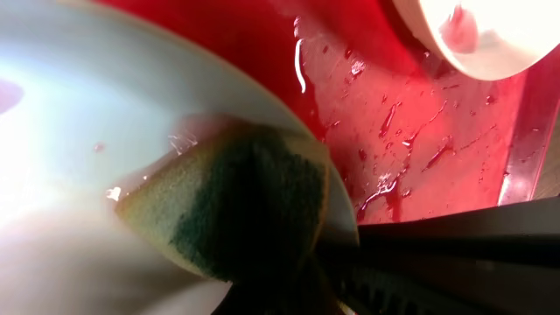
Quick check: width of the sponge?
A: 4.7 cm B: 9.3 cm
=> A
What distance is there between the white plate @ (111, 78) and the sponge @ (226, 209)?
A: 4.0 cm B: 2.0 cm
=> A
